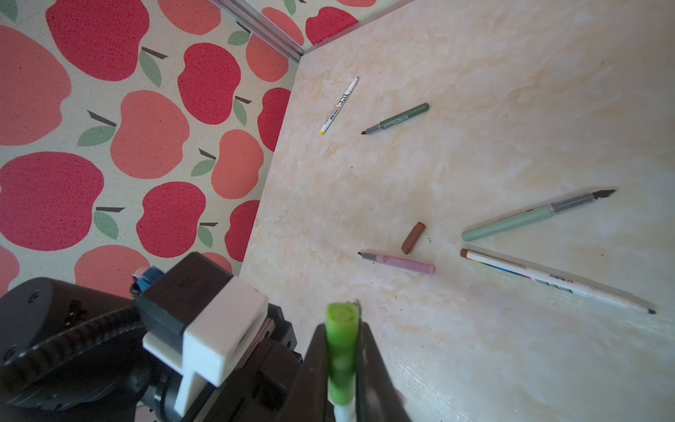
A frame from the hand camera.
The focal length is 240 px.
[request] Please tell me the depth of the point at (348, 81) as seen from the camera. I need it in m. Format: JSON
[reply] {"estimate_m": 0.492}
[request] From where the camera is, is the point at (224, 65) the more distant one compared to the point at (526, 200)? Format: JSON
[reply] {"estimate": true}
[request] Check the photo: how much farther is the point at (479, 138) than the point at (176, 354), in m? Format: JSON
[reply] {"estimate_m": 0.173}
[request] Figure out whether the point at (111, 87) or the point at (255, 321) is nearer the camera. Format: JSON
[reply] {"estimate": "point at (255, 321)"}
